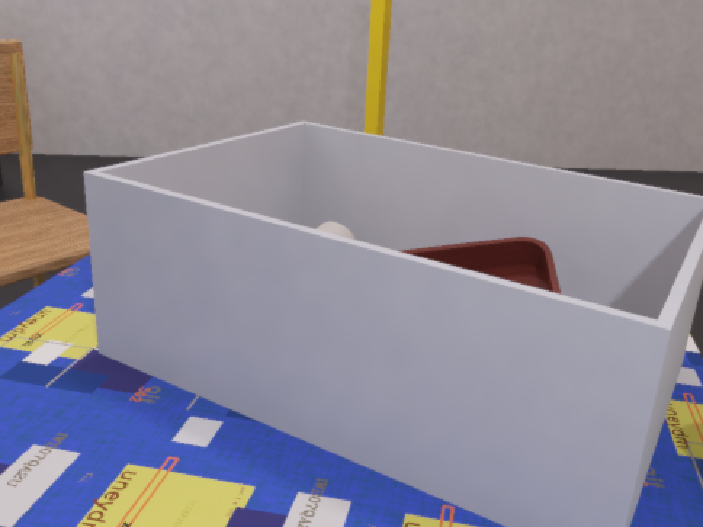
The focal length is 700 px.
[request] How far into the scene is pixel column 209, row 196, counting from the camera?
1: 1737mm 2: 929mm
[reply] 2: 929mm
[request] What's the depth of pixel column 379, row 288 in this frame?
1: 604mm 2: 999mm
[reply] 1: 604mm
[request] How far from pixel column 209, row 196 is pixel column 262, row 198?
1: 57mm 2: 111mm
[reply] 2: 111mm
